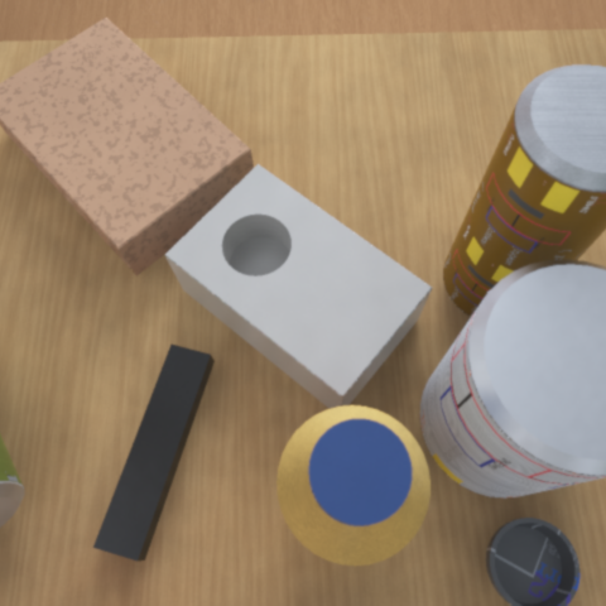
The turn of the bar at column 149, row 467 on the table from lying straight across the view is 74°.
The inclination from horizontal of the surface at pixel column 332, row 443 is 0°.
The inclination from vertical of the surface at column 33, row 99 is 90°.
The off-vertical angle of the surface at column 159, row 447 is 90°.
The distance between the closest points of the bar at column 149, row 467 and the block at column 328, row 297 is 0.7 in.
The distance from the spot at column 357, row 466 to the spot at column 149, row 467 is 5.5 in.
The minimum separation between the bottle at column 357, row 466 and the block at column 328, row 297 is 0.5 in.
